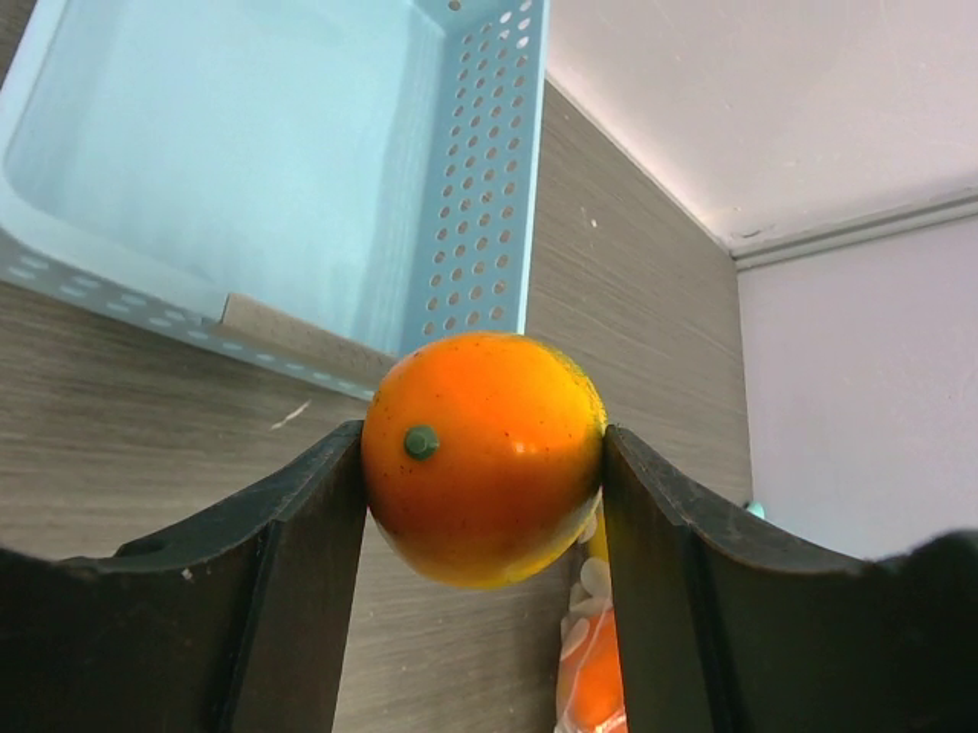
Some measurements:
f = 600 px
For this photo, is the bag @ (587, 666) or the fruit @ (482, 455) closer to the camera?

the fruit

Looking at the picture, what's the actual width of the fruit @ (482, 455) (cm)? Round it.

5 cm

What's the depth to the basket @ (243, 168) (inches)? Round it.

11 in

